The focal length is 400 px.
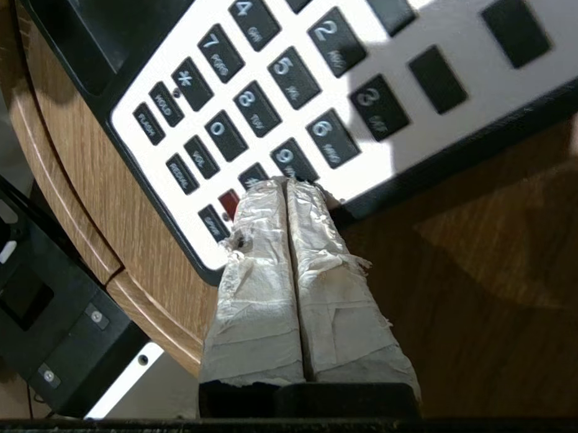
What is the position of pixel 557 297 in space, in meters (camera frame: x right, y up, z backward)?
(0.090, -0.027, -0.143)

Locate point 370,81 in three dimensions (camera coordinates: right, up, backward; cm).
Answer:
(2.0, 3.4, -10.2)

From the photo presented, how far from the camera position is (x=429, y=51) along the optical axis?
9.4 cm

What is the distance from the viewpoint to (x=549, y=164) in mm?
130

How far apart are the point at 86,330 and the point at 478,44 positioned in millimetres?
421

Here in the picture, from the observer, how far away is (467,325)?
0.16 metres

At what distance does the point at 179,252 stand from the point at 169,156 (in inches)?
2.51

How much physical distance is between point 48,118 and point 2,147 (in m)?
0.34

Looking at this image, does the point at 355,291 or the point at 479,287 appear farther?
the point at 479,287

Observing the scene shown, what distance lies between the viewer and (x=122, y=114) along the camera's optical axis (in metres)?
0.15

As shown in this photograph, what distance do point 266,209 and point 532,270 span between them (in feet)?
0.32

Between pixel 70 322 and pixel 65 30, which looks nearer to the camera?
pixel 65 30

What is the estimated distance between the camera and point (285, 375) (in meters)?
0.07

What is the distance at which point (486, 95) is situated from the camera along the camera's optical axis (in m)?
0.09

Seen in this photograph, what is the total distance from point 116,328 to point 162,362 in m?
0.06

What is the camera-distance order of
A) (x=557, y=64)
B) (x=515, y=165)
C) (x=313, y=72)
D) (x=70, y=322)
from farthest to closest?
(x=70, y=322) > (x=515, y=165) > (x=313, y=72) > (x=557, y=64)

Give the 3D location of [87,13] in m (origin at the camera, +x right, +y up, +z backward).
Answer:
(-0.082, 0.082, -0.154)

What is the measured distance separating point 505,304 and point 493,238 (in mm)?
26

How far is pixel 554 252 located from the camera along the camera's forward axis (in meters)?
0.14

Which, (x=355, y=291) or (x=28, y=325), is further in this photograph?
(x=28, y=325)

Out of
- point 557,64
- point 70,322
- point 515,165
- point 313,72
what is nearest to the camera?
point 557,64

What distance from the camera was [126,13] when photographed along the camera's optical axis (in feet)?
0.48

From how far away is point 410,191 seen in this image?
0.11 metres
